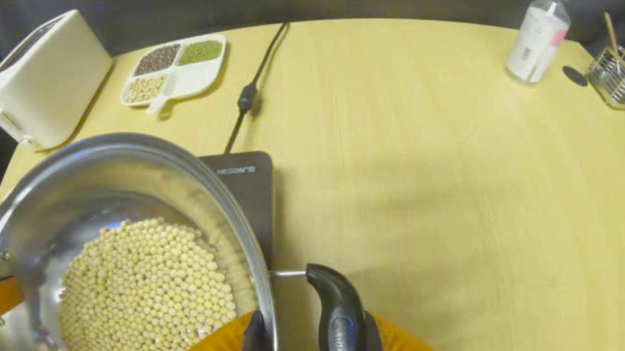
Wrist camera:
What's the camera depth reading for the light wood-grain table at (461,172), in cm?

around 31.7 cm

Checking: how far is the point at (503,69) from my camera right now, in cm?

around 40.6 cm

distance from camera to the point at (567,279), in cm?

around 23.9 cm

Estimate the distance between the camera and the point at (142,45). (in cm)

around 47.0 cm

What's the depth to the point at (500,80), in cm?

around 39.2 cm

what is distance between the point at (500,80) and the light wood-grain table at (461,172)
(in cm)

around 21.5 cm

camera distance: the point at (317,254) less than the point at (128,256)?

no

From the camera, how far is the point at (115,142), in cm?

around 17.9 cm

